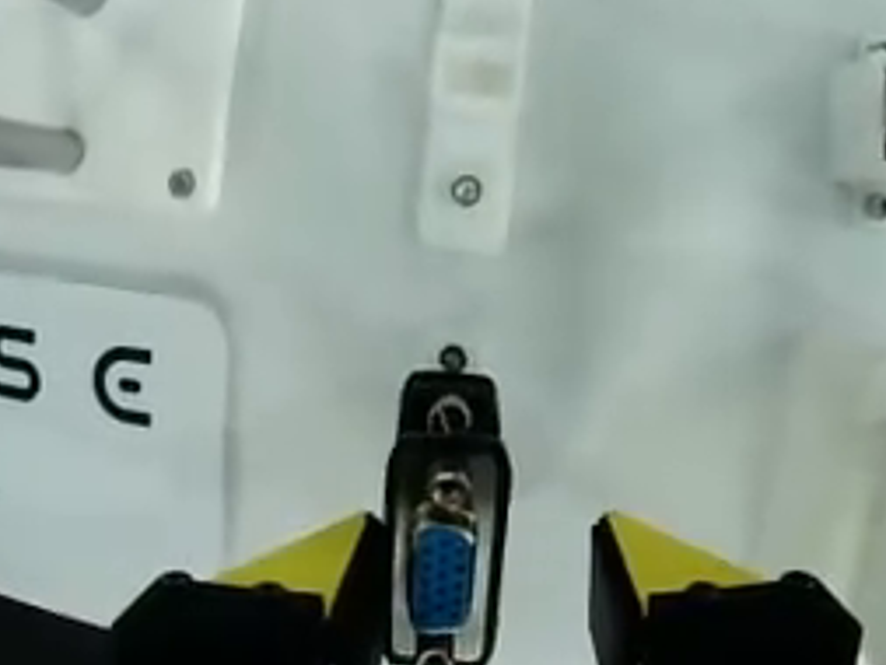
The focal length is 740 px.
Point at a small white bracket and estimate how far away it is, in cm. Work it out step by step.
Position in the image: (478, 71)
Edge pixels: (433, 83), (524, 92)
Apparent size = √((524 − 433)² + (92 − 83)²) = 91 px
Real size ≈ 1.5 cm
Distance from the camera = focal length × real size ÷ apparent size = 740 × 1.5 ÷ 91 = 12.2 cm
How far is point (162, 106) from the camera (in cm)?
12.1
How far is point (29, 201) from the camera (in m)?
0.123
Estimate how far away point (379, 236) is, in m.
0.130
